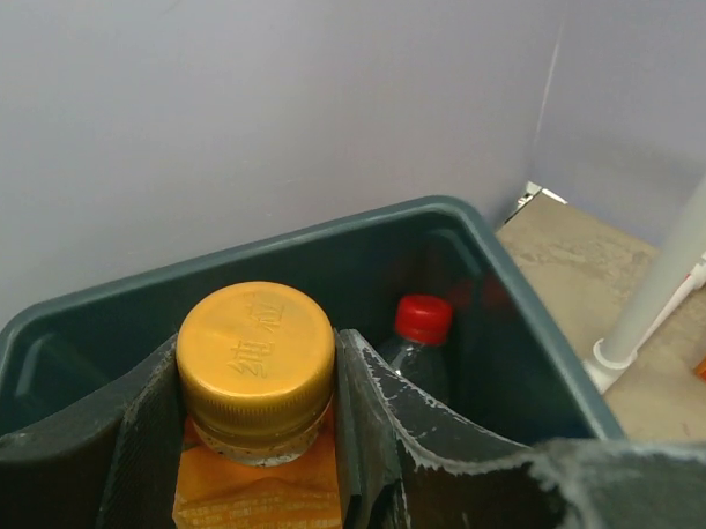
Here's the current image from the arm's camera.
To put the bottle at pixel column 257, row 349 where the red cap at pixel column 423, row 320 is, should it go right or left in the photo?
right

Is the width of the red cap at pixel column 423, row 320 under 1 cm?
no

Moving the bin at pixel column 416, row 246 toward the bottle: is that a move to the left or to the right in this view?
left

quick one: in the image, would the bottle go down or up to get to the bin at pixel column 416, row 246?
up

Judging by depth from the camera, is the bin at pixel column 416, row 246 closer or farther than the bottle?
farther

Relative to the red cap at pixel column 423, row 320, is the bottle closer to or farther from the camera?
closer

